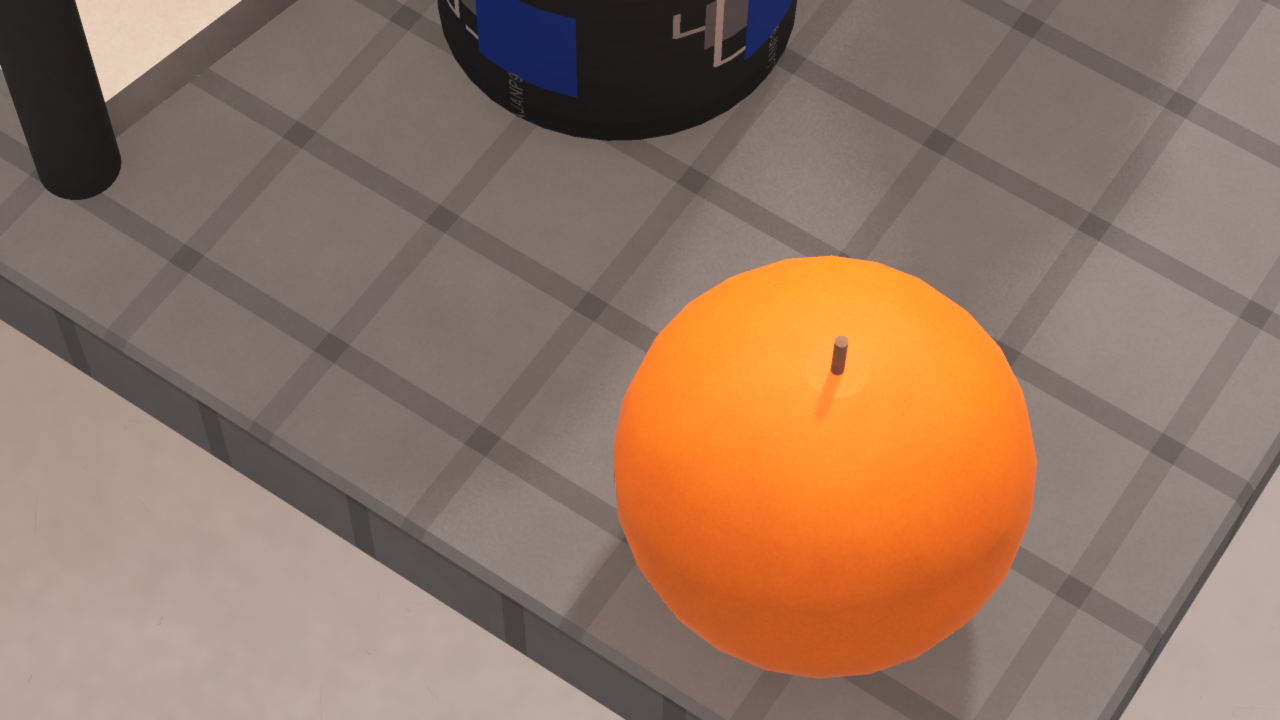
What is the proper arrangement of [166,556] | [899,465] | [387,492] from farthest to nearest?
[166,556] > [387,492] > [899,465]

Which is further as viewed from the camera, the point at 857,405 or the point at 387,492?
the point at 387,492

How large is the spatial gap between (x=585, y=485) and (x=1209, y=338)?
0.140m

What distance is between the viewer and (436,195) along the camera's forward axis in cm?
58.2

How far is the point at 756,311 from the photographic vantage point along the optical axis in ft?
1.589

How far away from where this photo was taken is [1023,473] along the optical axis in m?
0.487

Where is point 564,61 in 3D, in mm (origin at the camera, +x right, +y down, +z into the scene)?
(-16, -64, 560)

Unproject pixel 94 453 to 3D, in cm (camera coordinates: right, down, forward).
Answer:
(-33.3, 5.7, 158.4)

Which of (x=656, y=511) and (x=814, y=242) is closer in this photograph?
(x=656, y=511)

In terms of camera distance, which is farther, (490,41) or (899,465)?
(490,41)

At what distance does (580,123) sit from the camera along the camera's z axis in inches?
22.77

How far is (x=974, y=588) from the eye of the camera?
0.484 m

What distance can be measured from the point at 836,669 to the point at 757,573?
0.101 ft

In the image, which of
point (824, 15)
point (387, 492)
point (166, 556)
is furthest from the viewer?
point (166, 556)

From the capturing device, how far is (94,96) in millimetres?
558

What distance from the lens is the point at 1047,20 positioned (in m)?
0.608

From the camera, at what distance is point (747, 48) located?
22.53 inches

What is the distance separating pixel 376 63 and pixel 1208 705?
102.3 centimetres

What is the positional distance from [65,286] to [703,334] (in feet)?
0.530

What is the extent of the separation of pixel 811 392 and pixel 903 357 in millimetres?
19

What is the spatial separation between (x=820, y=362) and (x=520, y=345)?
4.20 inches

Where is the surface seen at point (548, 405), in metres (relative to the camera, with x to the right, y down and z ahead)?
(-0.020, 0.010, 0.556)

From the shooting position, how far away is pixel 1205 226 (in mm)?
580
